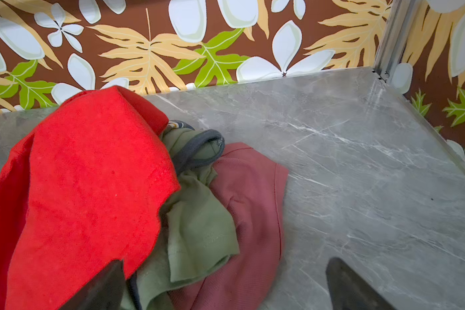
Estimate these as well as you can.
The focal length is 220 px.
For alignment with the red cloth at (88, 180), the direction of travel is left.
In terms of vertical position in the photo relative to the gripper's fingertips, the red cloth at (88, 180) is further up.
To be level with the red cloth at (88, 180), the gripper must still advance 7.7 cm.
